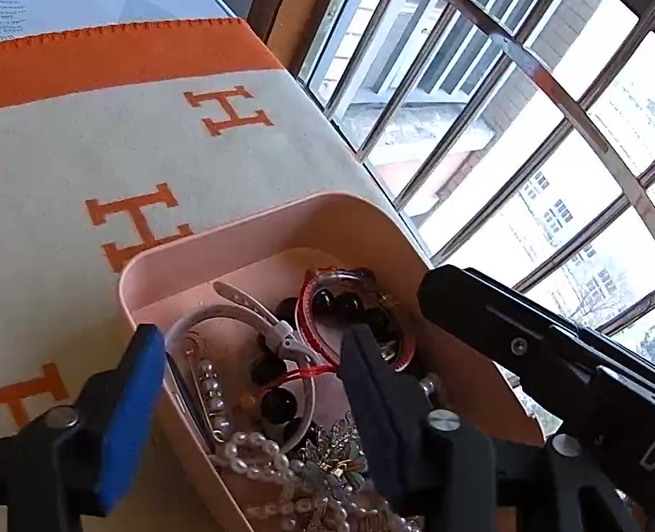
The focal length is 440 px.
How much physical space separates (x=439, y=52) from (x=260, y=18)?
13.63 inches

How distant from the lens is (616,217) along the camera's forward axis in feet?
1.439

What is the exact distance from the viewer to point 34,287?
0.524 feet

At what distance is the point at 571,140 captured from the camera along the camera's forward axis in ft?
1.518

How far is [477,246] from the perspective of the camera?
0.633 m

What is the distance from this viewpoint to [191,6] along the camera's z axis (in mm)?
323

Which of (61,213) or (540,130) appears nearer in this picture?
(61,213)

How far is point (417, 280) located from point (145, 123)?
177 mm

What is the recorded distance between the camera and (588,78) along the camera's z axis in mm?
423

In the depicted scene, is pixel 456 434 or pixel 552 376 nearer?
pixel 456 434

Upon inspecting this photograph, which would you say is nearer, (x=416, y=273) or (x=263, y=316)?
(x=263, y=316)

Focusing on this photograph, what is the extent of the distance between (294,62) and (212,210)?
0.705 meters

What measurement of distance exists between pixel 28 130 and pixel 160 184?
0.289 ft

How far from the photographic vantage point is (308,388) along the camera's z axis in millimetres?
160

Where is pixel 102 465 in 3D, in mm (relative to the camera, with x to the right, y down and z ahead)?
(-39, 37, 65)

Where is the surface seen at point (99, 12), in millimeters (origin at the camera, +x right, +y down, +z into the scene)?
(-178, -205, 271)

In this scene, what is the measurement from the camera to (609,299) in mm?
473
